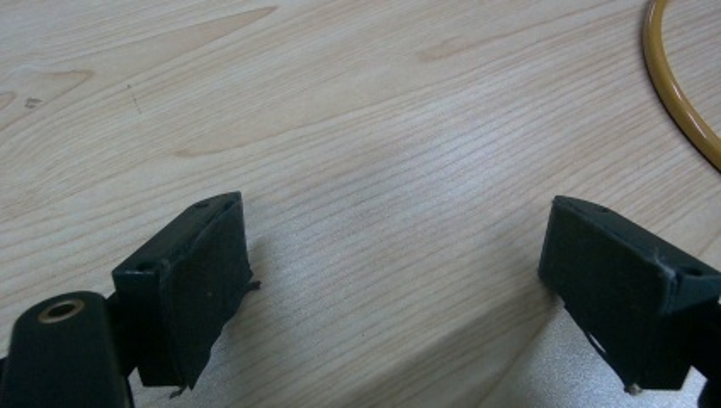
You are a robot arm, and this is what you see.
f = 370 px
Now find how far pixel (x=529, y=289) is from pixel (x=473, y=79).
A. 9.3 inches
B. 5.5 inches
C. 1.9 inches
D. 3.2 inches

B

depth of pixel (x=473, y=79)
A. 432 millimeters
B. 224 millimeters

B

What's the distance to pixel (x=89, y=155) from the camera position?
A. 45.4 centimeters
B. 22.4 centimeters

B

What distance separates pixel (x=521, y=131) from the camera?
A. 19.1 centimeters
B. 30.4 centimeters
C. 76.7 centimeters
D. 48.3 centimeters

A

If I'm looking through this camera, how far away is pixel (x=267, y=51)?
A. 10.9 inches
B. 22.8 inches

A

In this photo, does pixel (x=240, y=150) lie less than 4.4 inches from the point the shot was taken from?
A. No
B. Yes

A

